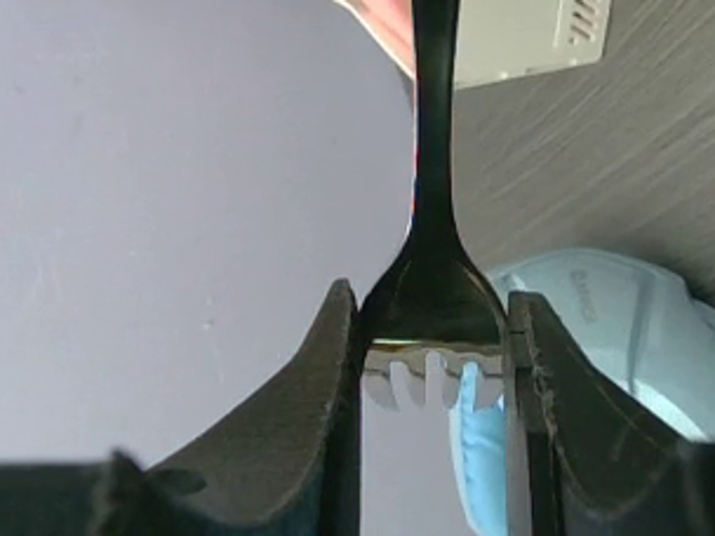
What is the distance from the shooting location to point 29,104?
2.009ft

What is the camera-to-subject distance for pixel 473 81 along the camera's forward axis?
38.9 cm

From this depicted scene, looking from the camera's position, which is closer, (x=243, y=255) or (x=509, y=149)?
(x=509, y=149)

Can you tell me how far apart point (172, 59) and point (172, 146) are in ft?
0.207

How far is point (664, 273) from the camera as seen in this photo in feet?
1.263

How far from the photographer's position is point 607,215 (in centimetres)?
43.8

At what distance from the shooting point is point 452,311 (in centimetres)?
13.9

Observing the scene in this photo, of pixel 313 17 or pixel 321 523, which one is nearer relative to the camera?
pixel 321 523

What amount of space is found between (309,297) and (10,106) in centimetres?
22.5

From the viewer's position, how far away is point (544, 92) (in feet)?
1.525

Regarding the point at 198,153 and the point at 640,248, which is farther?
the point at 198,153

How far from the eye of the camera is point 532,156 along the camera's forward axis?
0.496 m

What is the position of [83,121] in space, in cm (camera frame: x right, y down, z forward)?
(-17.6, -9.6, 61.7)

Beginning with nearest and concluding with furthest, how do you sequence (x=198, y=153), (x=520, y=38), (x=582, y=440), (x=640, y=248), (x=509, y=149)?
(x=582, y=440) → (x=520, y=38) → (x=640, y=248) → (x=509, y=149) → (x=198, y=153)

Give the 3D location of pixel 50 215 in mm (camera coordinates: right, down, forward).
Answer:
(-189, -34, 599)

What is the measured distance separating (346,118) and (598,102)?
0.263 metres

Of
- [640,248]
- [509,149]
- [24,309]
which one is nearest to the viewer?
[640,248]

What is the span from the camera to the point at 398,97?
66.3cm

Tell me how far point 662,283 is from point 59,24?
1.461ft

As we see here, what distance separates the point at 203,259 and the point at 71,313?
84 millimetres

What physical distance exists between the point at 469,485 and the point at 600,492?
1.257ft

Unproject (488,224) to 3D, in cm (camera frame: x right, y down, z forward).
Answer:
(8.2, -2.7, 57.3)

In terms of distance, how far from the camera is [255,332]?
0.607 m
